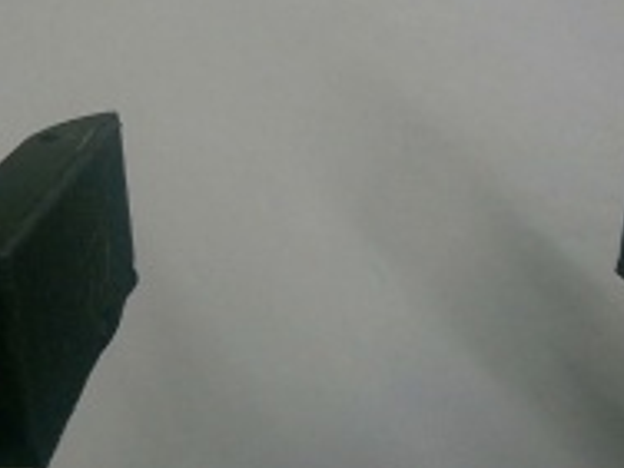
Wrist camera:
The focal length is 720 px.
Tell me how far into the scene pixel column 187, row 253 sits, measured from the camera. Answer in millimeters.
approximately 160 mm

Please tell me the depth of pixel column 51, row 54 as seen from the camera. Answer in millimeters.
approximately 191 mm

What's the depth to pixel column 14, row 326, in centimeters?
approximately 7.3 cm

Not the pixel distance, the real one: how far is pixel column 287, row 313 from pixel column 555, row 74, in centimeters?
approximately 7.4 cm

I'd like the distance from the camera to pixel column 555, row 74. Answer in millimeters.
approximately 146 mm

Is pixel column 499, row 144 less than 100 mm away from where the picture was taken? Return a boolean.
false

